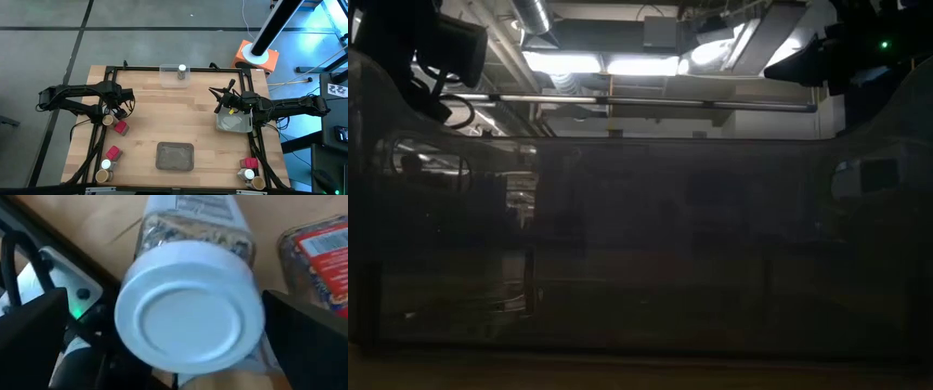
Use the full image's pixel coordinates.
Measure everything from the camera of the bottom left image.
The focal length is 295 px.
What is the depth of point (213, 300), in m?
0.081
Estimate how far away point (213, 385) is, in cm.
12.0
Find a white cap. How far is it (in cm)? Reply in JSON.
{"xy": [236, 348], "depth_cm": 8.7}
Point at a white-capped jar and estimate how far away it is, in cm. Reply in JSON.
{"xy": [190, 311], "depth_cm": 8.3}
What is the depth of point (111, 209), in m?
0.191
